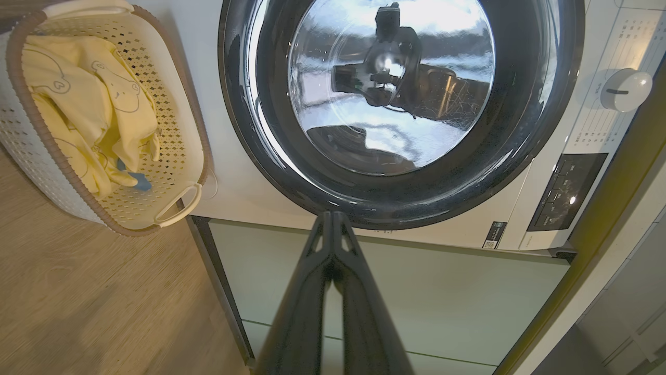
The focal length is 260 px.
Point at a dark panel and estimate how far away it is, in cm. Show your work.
Pixel: (567, 190)
Edge pixels: (544, 230), (585, 153)
Span in the image = sqrt((585 - 544)^2 + (230 - 153)^2) = 87 px
Physical span: about 14.1 cm
Depth = focal length * physical span / span in the image = 260 * 14.1 / 87 = 42.1 cm
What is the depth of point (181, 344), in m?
0.655
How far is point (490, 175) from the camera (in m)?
0.362
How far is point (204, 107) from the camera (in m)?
0.458
